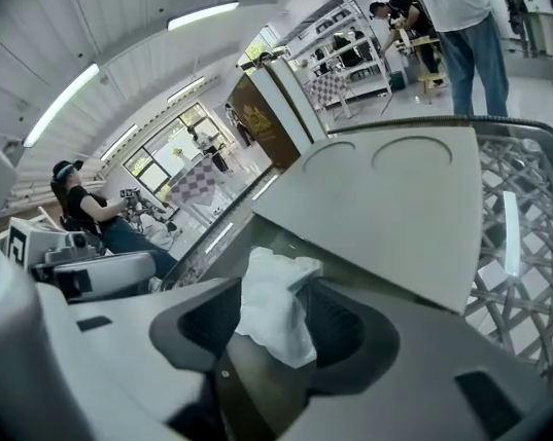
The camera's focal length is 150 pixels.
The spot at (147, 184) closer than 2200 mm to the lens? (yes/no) no
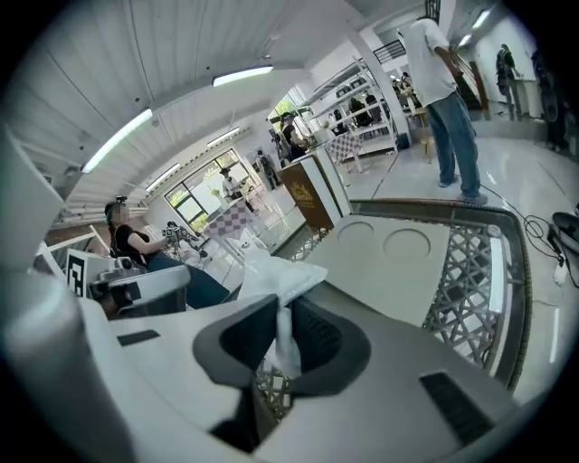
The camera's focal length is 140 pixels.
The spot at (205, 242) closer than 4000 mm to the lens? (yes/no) no
